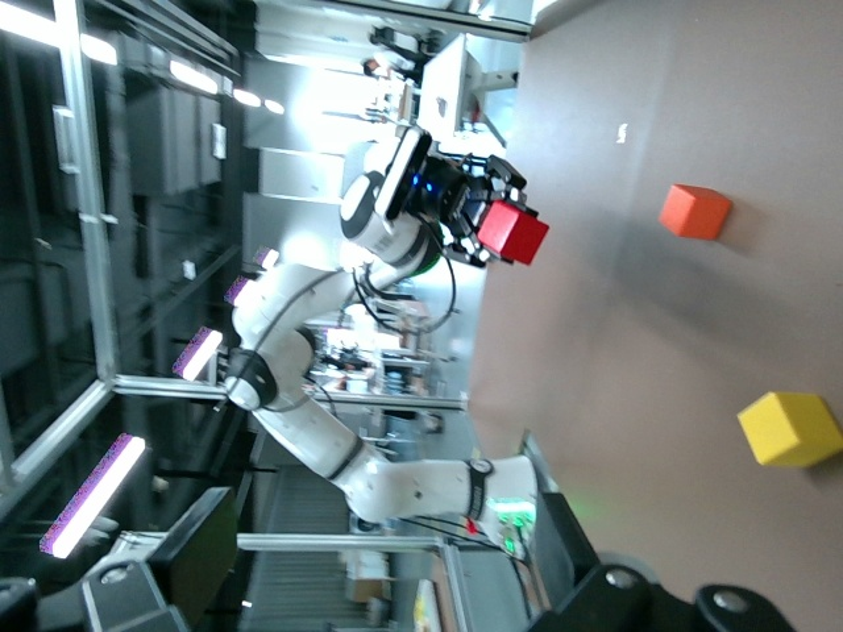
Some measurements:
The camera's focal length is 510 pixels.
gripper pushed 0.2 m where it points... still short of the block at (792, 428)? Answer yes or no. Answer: yes
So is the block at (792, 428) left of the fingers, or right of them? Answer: right
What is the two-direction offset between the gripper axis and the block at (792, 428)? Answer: right 0.322 m, then down 0.063 m
